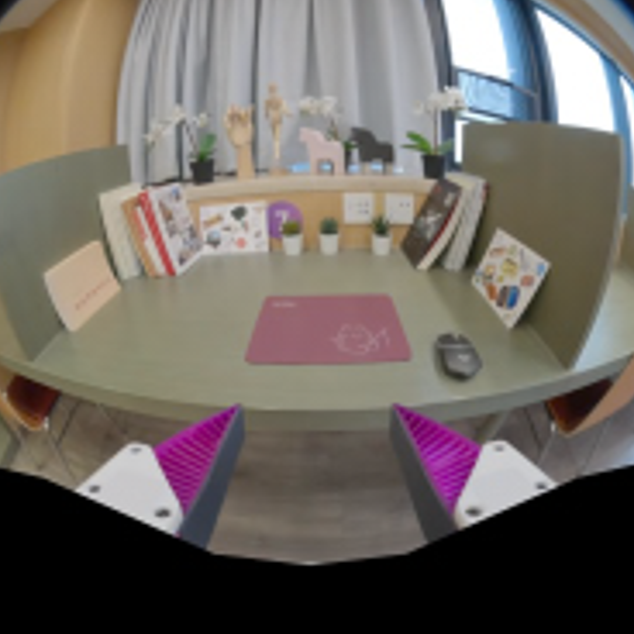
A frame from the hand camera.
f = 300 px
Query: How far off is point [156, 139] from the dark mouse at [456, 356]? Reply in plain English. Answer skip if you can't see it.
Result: The actual distance between the dark mouse at [456, 356] and point [156, 139] is close to 99.0 cm.
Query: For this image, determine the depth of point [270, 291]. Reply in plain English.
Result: The distance between the lens and point [270, 291] is 66.1 cm.
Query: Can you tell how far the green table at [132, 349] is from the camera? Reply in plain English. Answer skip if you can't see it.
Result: From where the picture was taken, the green table at [132, 349] is about 48.3 cm away.
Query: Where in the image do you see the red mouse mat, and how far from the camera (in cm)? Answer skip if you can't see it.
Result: [332, 329], 52.7 cm
